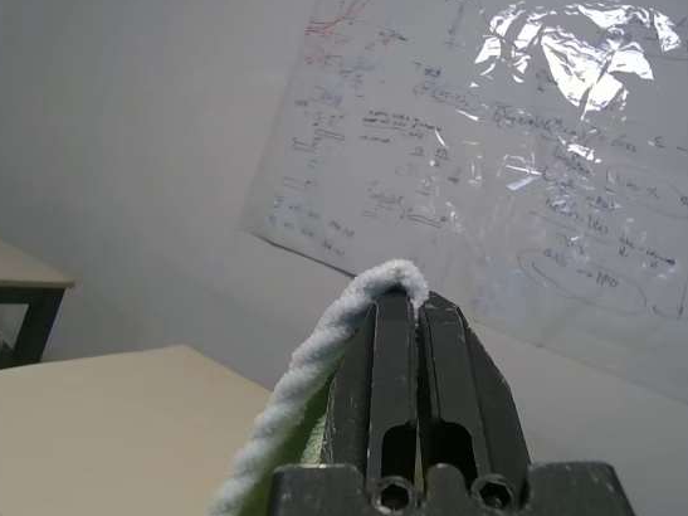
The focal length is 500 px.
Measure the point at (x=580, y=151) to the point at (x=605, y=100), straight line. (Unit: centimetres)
About 13.1 cm apart.
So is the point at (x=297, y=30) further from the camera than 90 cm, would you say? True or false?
True
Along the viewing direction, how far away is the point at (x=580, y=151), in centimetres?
The depth is 114.4 cm.
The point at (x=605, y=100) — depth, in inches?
It's roughly 44.5 in from the lens.
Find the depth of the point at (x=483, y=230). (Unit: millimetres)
I'd estimate 1212 mm.
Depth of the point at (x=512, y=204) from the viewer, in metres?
Maybe 1.192 m.
